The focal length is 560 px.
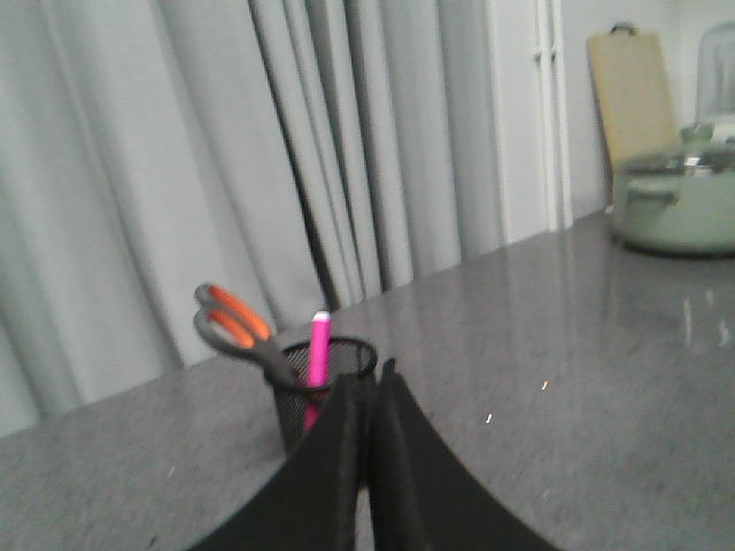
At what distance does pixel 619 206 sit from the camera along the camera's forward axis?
2.910ft

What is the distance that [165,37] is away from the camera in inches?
23.97

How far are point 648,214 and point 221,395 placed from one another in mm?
645

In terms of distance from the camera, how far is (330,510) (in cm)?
6.8

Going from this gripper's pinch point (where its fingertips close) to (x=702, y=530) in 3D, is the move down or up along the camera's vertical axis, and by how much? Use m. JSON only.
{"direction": "down", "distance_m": 0.139}

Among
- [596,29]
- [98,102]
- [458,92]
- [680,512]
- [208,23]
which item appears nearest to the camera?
[680,512]

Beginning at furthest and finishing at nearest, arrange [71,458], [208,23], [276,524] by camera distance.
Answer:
[208,23]
[71,458]
[276,524]

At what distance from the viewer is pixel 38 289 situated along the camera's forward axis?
570 millimetres

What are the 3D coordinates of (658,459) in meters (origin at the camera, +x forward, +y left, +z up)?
(0.422, -0.214, -0.153)

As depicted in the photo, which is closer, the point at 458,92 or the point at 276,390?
the point at 276,390

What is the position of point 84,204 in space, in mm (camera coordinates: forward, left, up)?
(578, 287, 48)

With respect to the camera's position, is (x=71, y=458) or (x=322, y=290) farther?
(x=322, y=290)

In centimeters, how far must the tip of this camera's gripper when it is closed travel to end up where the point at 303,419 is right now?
32.2

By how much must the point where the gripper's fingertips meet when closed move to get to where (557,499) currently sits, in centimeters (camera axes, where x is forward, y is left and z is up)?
(27.8, -13.1, -13.8)

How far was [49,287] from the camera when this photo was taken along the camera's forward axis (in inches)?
22.51

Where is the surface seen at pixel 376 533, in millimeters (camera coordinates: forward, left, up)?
(100, -1, -49)

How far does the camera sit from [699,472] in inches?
15.88

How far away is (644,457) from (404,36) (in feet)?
2.130

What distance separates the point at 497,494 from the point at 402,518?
0.378 meters

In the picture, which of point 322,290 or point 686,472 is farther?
point 322,290

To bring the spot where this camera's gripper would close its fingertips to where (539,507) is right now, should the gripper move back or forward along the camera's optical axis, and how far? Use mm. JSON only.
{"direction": "forward", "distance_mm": 273}

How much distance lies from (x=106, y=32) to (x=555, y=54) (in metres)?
0.754

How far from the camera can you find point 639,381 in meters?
0.528

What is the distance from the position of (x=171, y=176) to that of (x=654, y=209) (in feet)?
2.164

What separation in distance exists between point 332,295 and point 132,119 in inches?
13.91

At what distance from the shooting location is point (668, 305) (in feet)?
2.233

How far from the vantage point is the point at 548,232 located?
41.29 inches
